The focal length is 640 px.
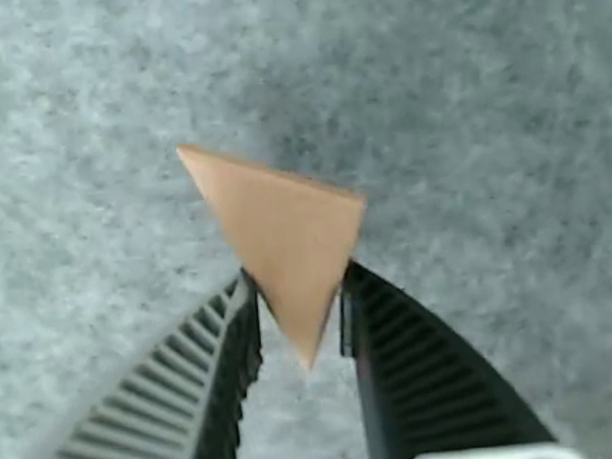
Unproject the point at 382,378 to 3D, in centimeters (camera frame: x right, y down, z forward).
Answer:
(1.2, 2.3, 9.7)

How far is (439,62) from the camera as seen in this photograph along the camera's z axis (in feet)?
0.428

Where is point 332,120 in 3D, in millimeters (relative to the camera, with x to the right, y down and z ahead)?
(6, -23, 133)

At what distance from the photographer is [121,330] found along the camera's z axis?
14.3 centimetres

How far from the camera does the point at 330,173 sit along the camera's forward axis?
0.137 m

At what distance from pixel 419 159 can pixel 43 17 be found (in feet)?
0.263

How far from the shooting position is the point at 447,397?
0.301ft

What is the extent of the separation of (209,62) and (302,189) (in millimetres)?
38

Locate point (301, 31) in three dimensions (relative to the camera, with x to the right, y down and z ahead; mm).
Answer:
(-1, -40, 128)

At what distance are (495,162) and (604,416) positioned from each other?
66 mm

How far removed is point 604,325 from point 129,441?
0.106 m

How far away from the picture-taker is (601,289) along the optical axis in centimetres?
14.0

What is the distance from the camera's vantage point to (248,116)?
0.431ft

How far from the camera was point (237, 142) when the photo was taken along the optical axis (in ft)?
0.435

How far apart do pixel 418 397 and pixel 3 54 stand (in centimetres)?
10.2

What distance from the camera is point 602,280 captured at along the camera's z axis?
13.9 centimetres

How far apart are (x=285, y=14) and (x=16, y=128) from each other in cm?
5.9

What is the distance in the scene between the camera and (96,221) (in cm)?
13.7
